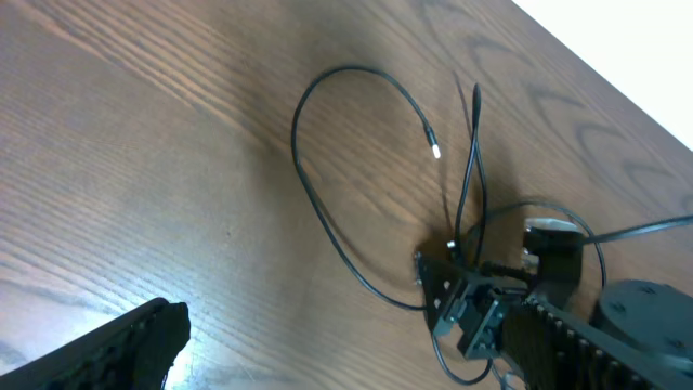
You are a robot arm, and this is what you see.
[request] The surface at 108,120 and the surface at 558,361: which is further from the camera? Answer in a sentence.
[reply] Ranking the surface at 108,120 and the surface at 558,361 by depth, the farther comes out as the surface at 108,120.
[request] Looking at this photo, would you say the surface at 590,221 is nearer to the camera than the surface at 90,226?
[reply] Nope.
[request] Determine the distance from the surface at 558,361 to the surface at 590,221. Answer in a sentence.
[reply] In the real scene, the surface at 558,361 and the surface at 590,221 are separated by 50.3 centimeters, point to point.
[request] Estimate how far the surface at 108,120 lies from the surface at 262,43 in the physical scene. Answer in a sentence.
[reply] The distance of the surface at 262,43 from the surface at 108,120 is about 15.8 centimeters.
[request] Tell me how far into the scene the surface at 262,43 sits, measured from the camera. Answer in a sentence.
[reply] Relative to the camera, the surface at 262,43 sits at a depth of 35.3 centimeters.
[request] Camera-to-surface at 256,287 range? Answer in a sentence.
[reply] Measured from the camera, the surface at 256,287 is 32.8 centimeters away.
